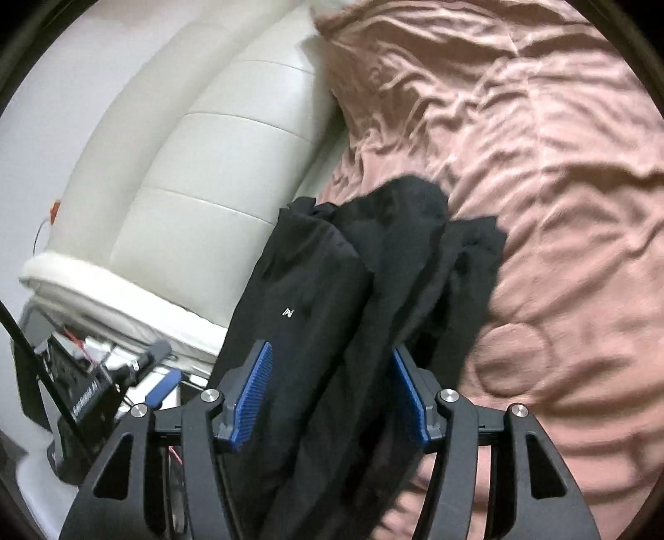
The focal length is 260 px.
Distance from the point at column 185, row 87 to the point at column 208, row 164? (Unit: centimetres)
25.6cm
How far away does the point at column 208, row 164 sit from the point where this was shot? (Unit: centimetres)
43.3cm
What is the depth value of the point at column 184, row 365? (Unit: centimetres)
46.0cm
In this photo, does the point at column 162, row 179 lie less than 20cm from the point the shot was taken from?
no
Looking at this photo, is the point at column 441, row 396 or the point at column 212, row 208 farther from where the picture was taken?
the point at column 212, row 208
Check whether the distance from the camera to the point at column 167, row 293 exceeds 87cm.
no
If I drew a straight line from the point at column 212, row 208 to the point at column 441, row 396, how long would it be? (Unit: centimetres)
49.2cm
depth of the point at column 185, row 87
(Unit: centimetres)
41.2cm
